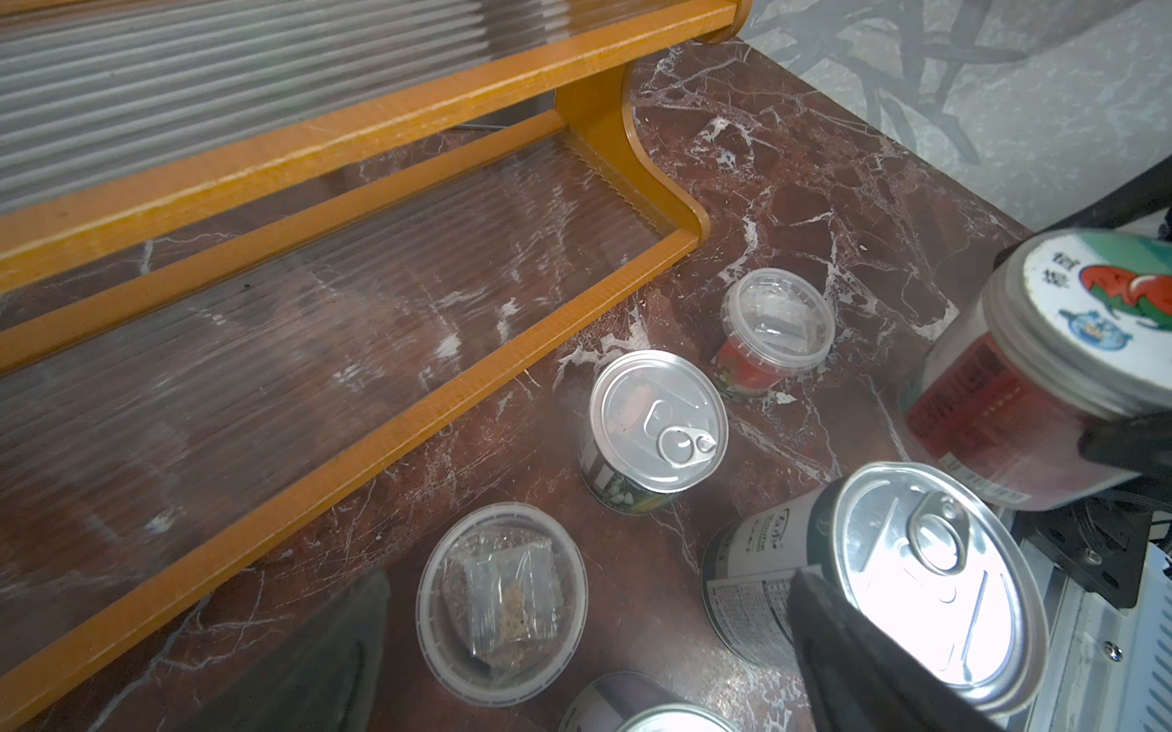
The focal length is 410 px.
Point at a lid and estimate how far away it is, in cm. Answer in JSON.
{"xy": [657, 407], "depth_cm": 22.5}
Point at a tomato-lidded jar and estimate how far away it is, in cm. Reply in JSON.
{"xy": [1052, 362], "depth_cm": 14.8}
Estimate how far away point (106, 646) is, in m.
0.17
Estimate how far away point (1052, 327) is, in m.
0.14
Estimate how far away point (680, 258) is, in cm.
33.1
